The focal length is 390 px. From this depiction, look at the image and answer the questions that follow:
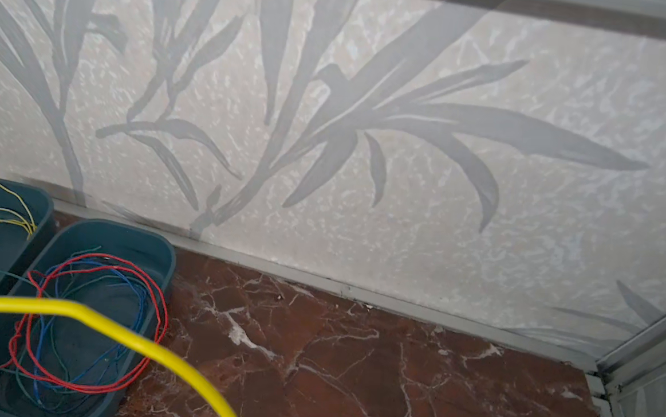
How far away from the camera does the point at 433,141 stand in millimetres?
454

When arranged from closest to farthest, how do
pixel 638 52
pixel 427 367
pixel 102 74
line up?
pixel 638 52 → pixel 102 74 → pixel 427 367

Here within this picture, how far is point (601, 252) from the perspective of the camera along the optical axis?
20.31 inches

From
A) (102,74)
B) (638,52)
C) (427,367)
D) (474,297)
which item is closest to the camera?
(638,52)

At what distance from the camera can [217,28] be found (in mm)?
398

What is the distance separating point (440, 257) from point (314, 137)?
0.227 m

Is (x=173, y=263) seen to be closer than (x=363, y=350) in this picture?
Yes

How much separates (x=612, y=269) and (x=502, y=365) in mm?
158

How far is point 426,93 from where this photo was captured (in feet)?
1.388

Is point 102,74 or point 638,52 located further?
point 102,74

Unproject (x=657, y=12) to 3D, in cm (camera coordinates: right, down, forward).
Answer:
(21.2, -12.3, 33.4)

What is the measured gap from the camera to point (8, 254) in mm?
453

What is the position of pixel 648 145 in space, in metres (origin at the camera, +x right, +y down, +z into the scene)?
(0.276, -0.051, 0.436)

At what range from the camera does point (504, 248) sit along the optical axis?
0.530 metres

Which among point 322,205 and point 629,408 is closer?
point 322,205

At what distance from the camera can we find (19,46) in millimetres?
421

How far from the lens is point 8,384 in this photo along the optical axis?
1.141 ft

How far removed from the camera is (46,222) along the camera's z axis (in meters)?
0.441

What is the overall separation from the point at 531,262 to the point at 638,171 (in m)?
0.136

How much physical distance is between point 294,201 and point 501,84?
0.251 meters

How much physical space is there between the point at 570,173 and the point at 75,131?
1.966 ft

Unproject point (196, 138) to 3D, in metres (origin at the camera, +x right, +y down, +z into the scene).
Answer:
(-0.178, -0.085, 0.480)

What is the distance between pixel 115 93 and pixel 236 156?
17.0cm
